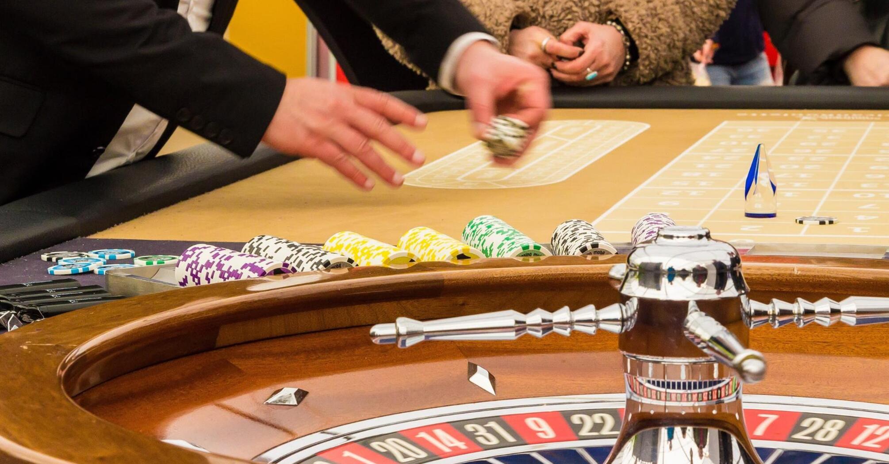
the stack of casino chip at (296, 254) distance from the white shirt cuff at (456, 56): 641 mm
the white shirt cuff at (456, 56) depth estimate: 1902 mm
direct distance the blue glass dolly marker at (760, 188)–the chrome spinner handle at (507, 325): 876 mm
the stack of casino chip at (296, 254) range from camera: 1317 mm
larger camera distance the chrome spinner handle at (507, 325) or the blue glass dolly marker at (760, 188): the blue glass dolly marker
